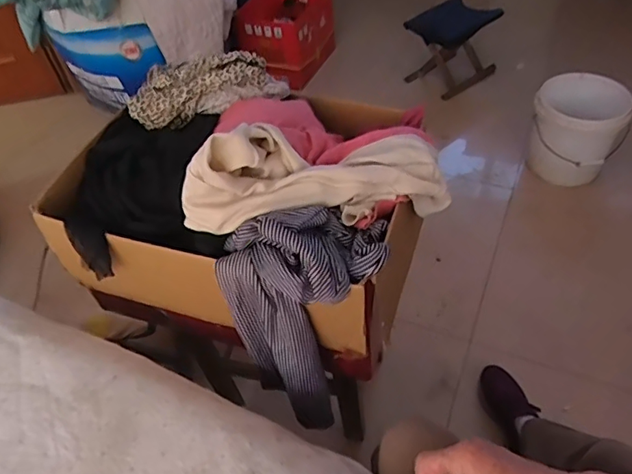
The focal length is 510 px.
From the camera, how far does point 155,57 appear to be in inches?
62.94

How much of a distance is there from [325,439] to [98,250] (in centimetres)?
69.1

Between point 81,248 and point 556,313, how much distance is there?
1113mm

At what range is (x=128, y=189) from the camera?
67.9 centimetres

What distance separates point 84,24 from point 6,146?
0.83m

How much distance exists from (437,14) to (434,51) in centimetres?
14.2

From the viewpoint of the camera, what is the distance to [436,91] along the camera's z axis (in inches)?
76.95

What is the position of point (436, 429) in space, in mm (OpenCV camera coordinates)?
(131, 208, 558)

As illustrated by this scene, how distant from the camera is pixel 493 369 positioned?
3.720 ft

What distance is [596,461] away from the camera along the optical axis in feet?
2.21

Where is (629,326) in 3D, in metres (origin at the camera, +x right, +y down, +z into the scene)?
(0.767, 0.220, 1.261)

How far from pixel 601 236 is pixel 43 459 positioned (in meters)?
1.47

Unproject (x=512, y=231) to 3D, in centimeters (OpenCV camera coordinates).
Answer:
(56.0, -1.6, 147.1)

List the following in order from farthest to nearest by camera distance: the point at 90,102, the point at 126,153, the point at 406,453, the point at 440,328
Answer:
the point at 90,102, the point at 440,328, the point at 126,153, the point at 406,453

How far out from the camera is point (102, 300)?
2.639ft

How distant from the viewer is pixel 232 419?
23.12 inches

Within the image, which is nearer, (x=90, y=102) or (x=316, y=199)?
(x=316, y=199)

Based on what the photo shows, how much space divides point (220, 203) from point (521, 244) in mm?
1094

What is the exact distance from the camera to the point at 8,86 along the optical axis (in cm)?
191.8

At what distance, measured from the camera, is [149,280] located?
68.6cm

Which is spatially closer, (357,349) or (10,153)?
(357,349)

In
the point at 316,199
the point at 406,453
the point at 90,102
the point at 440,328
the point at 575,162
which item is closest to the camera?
the point at 406,453

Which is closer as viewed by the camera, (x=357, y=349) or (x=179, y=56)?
(x=357, y=349)
